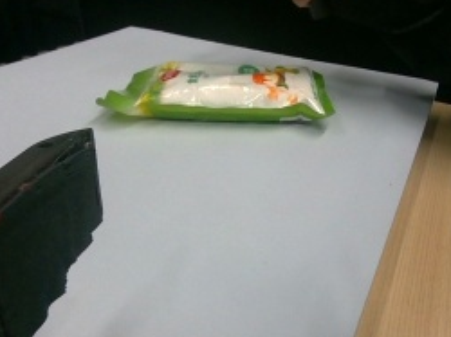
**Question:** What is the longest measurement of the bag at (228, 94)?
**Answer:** Approximately 206 millimeters.

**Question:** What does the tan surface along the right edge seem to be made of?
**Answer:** wood or wood-look laminate

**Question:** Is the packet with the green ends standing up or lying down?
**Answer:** lying down

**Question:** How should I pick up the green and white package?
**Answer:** grip it gently around the middle

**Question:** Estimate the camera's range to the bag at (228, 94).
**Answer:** 375 millimeters.

